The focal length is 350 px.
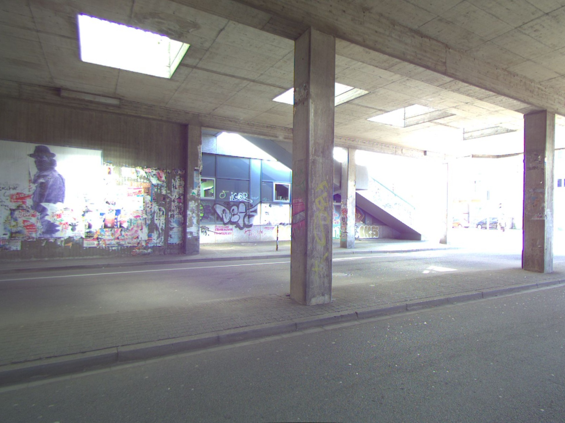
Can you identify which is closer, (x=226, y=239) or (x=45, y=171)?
(x=45, y=171)

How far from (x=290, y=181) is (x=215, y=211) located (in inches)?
459

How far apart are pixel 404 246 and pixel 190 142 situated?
1051 centimetres

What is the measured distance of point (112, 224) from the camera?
1161 cm

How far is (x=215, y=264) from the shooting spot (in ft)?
33.2

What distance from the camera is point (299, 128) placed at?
17.5 ft

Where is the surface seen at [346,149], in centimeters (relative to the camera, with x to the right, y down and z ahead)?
(294, -275, 1576)

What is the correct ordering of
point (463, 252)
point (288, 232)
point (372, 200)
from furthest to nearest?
point (372, 200) → point (463, 252) → point (288, 232)

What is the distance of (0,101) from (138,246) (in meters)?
5.39

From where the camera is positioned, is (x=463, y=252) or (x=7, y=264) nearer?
(x=7, y=264)

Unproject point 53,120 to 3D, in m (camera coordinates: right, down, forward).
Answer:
(-6.79, -2.62, 10.90)

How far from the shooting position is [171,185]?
1245cm

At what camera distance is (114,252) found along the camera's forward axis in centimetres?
1167

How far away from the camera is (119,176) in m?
11.7

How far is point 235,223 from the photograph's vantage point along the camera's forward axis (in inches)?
677

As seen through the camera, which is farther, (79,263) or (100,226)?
(100,226)

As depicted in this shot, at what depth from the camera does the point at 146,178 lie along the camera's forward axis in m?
12.1

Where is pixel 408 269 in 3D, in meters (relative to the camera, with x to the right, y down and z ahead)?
(3.39, 1.50, 9.14)

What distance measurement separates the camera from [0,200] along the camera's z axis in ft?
33.9

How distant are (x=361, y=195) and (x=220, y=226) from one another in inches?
303

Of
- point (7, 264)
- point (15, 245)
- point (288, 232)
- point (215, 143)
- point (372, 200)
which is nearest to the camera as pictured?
point (288, 232)

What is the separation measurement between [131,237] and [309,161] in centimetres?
864

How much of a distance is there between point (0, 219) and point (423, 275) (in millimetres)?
11479
